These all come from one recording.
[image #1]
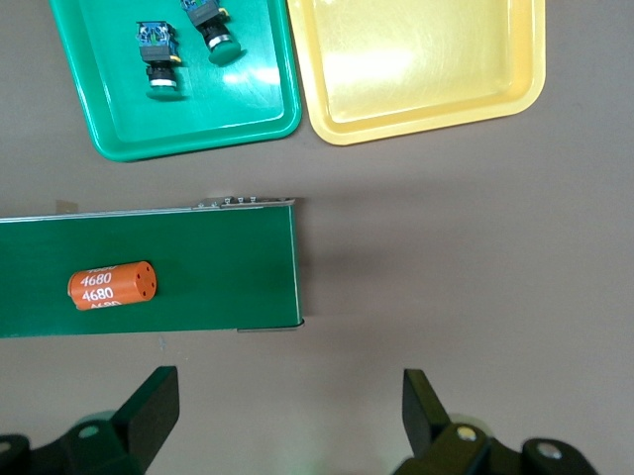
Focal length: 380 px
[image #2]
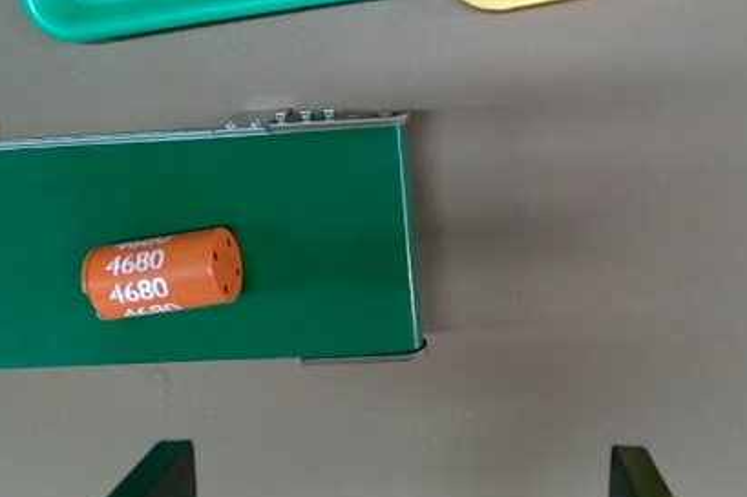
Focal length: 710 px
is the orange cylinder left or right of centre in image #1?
Left
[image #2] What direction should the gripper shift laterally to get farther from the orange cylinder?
Right
